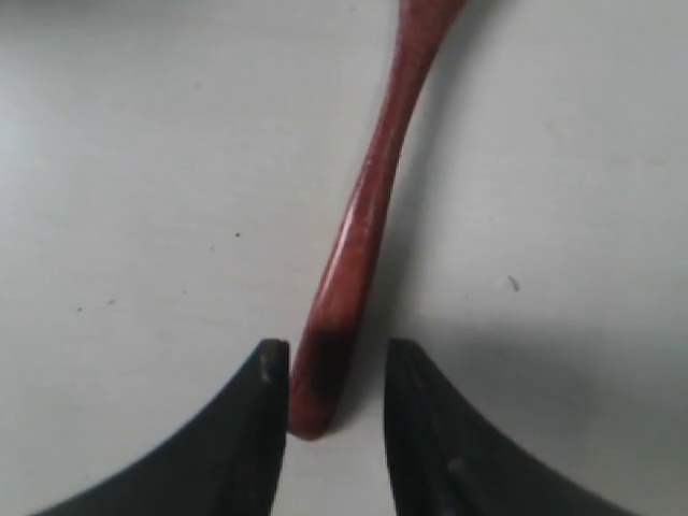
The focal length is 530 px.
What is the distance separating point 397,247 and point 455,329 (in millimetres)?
28

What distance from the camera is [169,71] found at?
0.135 m

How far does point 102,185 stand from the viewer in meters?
0.139

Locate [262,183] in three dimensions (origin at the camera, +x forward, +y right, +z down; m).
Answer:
(0.139, -0.021, -0.014)

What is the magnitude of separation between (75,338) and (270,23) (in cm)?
9.8

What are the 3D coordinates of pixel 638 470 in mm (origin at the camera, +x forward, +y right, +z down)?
(152, 84, 67)

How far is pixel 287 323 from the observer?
145 mm

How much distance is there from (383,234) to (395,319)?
24 millimetres

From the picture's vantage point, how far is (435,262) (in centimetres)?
14.3

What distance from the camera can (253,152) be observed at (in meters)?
0.138

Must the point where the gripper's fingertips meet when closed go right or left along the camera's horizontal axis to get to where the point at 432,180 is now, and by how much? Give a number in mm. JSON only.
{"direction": "right", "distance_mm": 24}

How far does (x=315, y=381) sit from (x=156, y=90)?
0.085 m

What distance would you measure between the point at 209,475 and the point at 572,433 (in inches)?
4.70

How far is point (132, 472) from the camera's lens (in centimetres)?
6.8

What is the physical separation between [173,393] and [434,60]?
11.4 cm

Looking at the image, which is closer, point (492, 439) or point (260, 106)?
point (492, 439)

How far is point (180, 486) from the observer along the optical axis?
6.4cm

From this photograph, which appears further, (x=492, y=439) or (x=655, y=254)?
(x=655, y=254)

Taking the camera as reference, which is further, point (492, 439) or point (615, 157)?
point (615, 157)

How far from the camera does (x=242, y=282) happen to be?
14.3cm

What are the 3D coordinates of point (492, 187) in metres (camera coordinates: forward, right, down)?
(0.140, 0.040, -0.013)

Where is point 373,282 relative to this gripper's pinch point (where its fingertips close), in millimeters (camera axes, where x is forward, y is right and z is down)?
(23, 9, -19)

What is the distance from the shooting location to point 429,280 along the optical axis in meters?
0.144

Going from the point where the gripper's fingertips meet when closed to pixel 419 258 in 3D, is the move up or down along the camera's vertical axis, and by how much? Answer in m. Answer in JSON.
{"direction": "up", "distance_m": 0.026}

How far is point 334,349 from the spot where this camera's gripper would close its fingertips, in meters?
0.019
